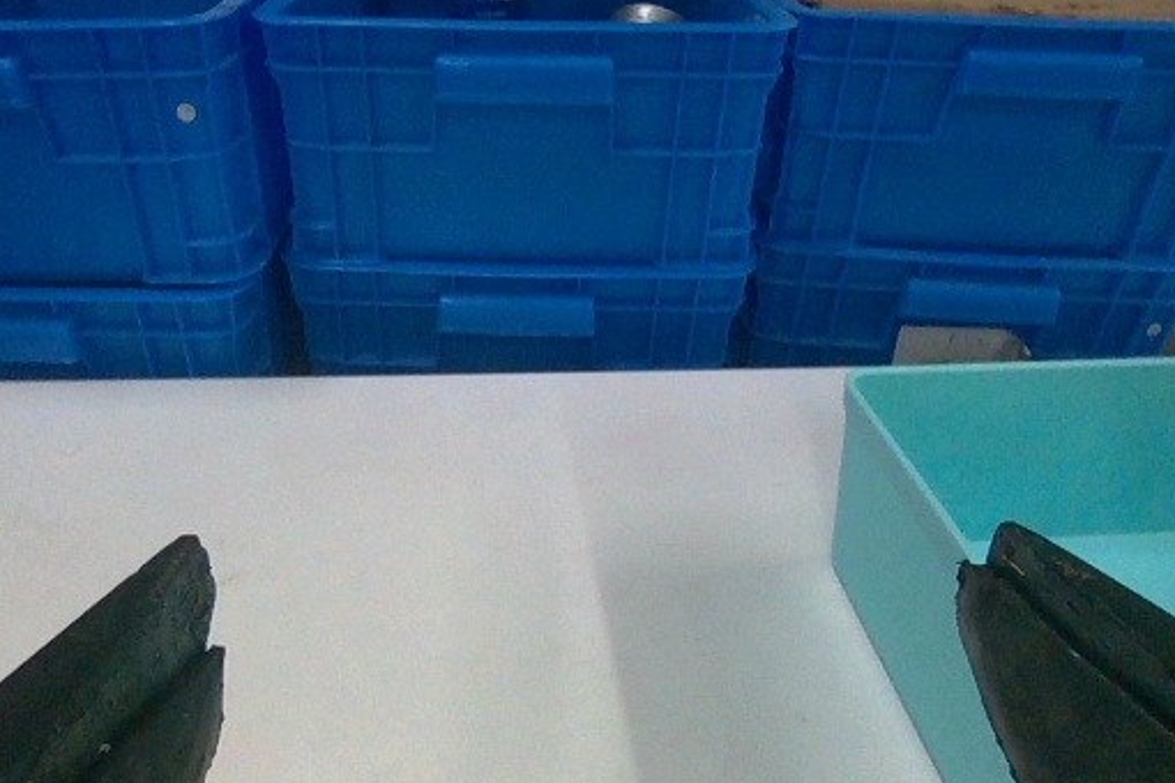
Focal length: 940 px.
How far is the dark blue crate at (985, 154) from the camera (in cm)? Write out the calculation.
Physical size: about 15.8 cm
Edges: (978, 252), (995, 17)
Size in pixels = sqrt((995 - 978)^2 + (252 - 17)^2) = 236 px
Depth = focal length * physical size / size in pixels = 940 * 15.8 / 236 = 62.9 cm
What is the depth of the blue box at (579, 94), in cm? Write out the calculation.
Physical size: about 28.8 cm
Edges: (281, 90), (764, 97)
Size in pixels = sqrt((764 - 281)^2 + (97 - 90)^2) = 483 px
Depth = focal length * physical size / size in pixels = 940 * 28.8 / 483 = 56.0 cm
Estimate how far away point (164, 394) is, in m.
0.571
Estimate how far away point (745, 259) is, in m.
0.616
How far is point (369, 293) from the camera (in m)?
0.621
